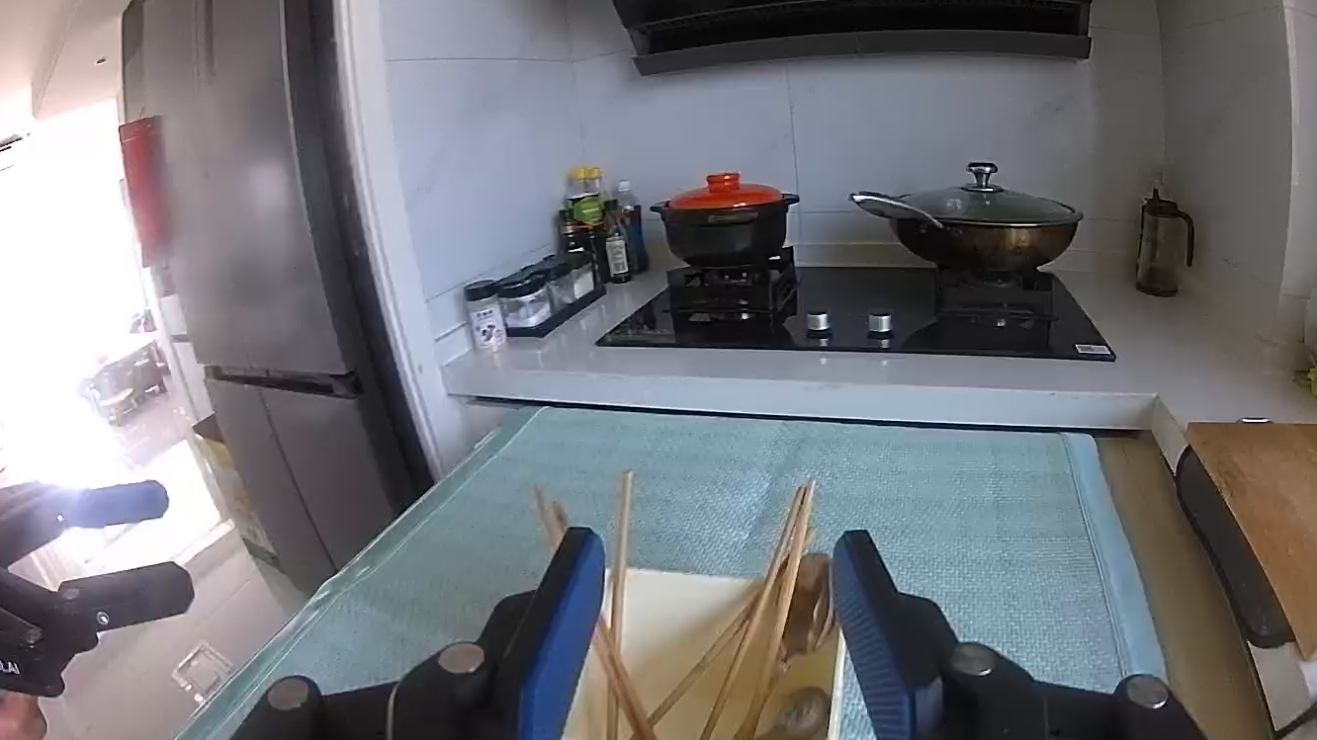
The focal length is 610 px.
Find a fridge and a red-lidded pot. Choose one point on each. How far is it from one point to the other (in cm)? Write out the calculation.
Fridge: pixel (277, 327), depth ≈ 97.1 cm
Red-lidded pot: pixel (722, 224), depth ≈ 93.3 cm
Difference across the image ≈ 88.6 cm
Depth difference = 97.1 - 93.3 = 3.8 cm
Straight-line distance = √(difference across the image² + depth difference²) = √(88.6² + 3.8²) = 88.7 cm
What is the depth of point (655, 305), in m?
1.05
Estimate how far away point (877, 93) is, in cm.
107.0
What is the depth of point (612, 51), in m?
1.18
